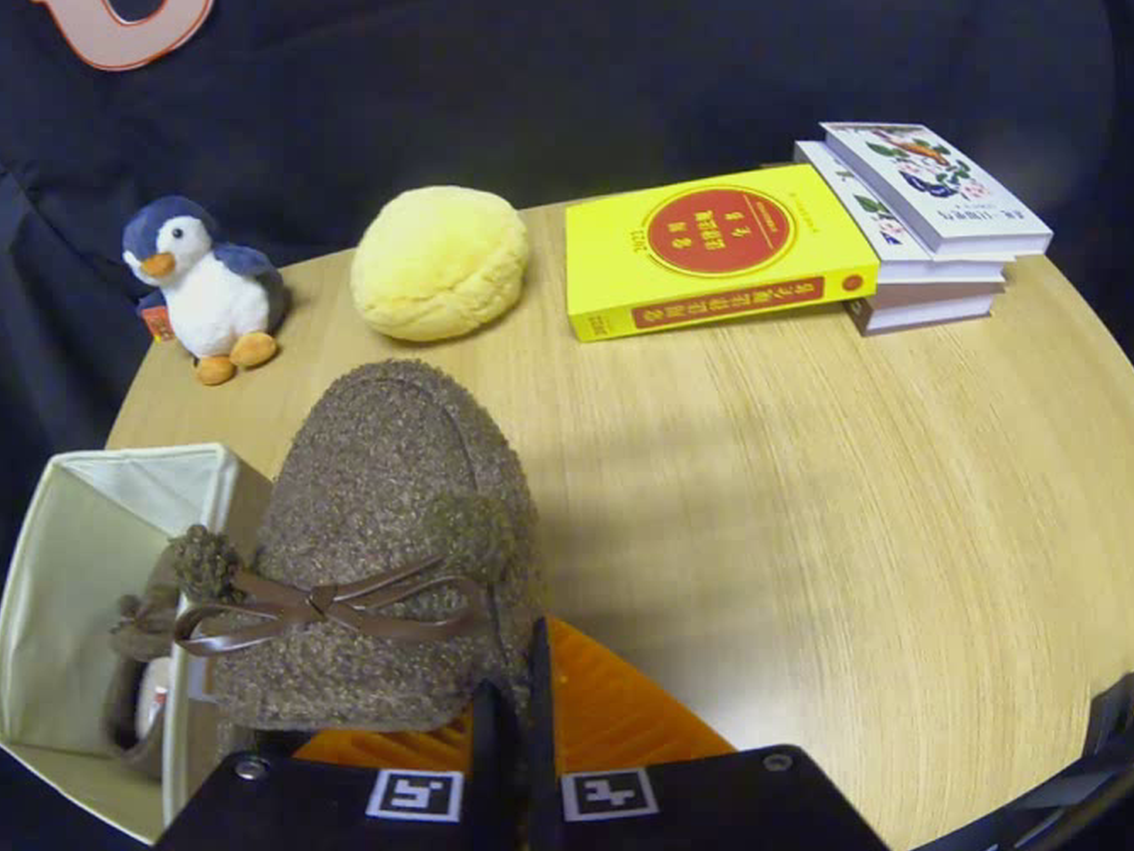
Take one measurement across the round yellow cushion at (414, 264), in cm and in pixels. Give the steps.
True span ~ 15.1 cm
Opposite edges: (352, 264), (525, 264)
Span in pixels = 525 - 352 = 173 px
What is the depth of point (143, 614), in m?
0.300
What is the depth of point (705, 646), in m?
0.301
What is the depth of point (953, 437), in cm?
32.7
